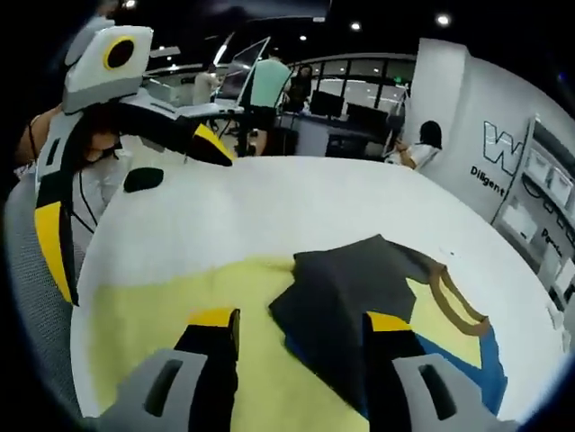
> Report the depth value at the surface at x=317, y=73. No need to be exact.
3951 mm
> Range to the surface at x=195, y=177? No need to be exact.
360 mm
> How much distance separates the camera from the surface at x=156, y=294? No need to be exact.
142 mm
> The surface at x=317, y=73 to the surface at x=156, y=294, how far? No need to be exact.
5489 mm
